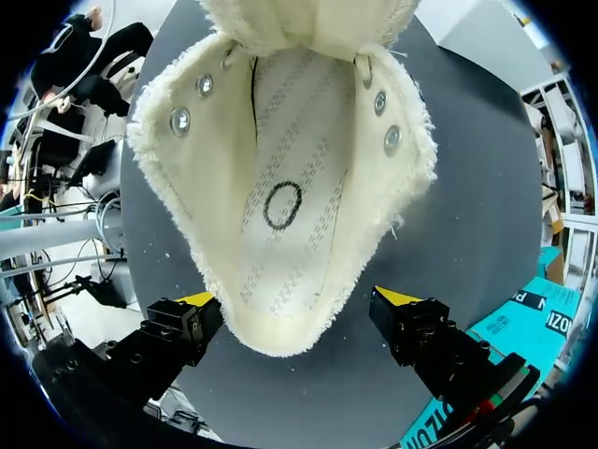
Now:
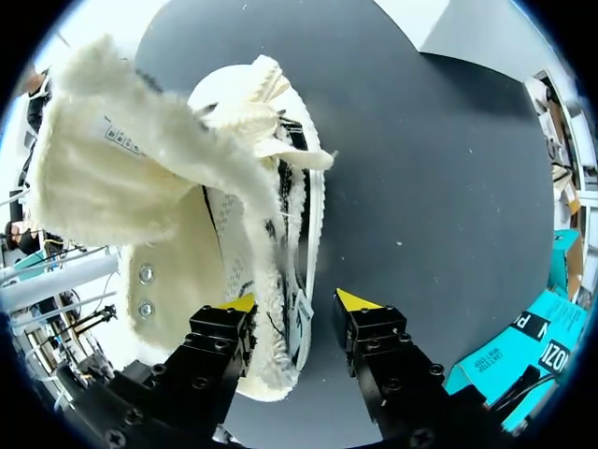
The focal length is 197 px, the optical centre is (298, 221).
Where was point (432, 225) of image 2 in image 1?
[451, 165]
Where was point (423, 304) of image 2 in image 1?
[447, 242]
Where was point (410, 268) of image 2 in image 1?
[437, 199]
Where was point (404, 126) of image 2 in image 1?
[426, 86]
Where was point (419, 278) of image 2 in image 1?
[444, 211]
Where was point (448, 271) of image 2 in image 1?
[466, 213]
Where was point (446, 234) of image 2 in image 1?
[462, 177]
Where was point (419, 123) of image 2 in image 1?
[437, 87]
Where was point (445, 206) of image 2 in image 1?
[459, 153]
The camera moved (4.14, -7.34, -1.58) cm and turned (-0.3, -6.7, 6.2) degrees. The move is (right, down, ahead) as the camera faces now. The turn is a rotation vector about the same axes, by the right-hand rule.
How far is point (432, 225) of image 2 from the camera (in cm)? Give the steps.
Same point in image 1: (451, 165)
Lens distortion: too large to triangulate
Depth by eye ≈ 13.8 cm
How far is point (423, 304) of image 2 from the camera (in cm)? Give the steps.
Same point in image 1: (447, 242)
Lens distortion: too large to triangulate
Depth by eye ≈ 14.4 cm
